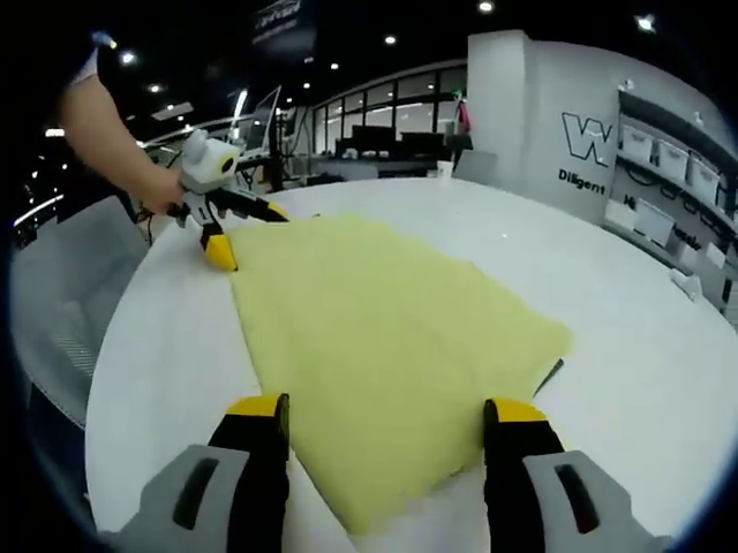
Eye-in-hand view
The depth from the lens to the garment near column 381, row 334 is 16.4 cm.
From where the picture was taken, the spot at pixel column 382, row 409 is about 11.4 cm away.
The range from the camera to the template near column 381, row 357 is 14.6 cm.
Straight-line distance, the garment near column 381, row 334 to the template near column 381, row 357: 2.1 cm.
